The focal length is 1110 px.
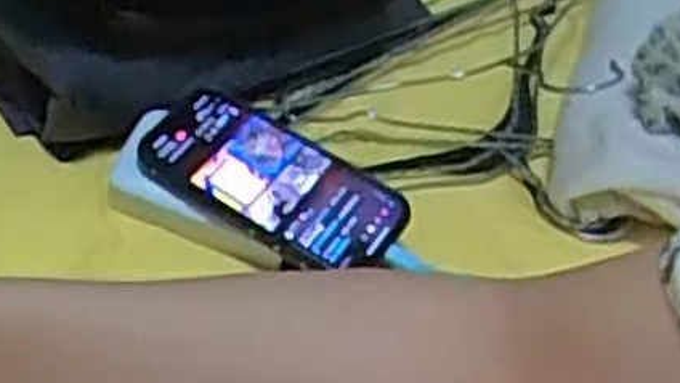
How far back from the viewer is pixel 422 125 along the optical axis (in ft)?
2.31

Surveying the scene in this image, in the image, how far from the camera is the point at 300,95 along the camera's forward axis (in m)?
0.69

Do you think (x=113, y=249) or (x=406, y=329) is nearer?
(x=406, y=329)

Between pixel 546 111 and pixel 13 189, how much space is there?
0.33m

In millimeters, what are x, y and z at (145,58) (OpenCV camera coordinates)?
(-116, -79, 654)

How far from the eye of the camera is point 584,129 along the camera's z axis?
0.68 meters

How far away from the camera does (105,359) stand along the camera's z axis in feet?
1.32

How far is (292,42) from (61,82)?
15.4 cm

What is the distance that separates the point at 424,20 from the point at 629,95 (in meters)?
0.16

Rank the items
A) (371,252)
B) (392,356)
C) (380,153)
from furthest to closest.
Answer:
(380,153)
(371,252)
(392,356)

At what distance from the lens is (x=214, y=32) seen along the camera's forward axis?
2.197ft

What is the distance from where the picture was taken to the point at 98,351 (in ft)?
1.32

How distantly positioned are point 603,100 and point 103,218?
301 mm

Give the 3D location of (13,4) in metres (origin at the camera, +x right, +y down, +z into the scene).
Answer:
(-0.205, -0.118, 0.678)

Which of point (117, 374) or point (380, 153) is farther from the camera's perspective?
point (380, 153)

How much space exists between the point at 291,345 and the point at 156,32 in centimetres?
30.5

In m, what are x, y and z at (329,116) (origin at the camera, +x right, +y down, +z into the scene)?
(-0.007, -0.046, 0.689)

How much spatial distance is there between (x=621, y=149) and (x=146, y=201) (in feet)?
0.92

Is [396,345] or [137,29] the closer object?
[396,345]

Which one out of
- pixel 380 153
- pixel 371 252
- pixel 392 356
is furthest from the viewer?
pixel 380 153

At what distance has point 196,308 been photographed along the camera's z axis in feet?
1.33

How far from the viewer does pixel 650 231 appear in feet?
2.25

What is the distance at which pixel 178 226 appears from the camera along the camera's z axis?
2.058ft
